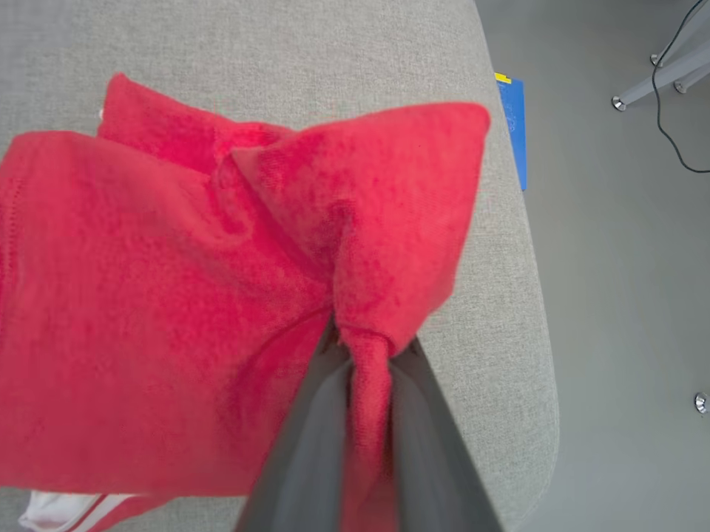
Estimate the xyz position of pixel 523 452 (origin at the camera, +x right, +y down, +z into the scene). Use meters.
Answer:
(0.098, 0.108, 0.209)

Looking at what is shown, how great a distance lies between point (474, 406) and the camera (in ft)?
0.667

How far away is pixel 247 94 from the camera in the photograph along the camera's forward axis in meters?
0.211

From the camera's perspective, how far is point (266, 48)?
0.221m

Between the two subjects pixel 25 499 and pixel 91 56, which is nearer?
pixel 25 499

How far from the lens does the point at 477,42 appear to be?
277 millimetres

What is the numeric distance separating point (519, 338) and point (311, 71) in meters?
0.210

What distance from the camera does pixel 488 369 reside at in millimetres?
209

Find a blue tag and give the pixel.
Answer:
(512, 126)

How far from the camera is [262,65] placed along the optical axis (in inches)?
8.55

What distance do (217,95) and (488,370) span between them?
0.222m

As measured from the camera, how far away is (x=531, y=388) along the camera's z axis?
0.217 m

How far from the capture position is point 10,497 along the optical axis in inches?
6.08

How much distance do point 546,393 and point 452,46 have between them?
0.253m

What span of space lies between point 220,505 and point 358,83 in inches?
9.89

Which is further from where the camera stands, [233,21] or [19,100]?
[233,21]

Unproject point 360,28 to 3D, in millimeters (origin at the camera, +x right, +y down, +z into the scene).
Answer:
(4, -163, 245)

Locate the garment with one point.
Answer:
(140, 295)

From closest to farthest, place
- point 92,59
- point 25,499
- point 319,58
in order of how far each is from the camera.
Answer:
1. point 25,499
2. point 92,59
3. point 319,58
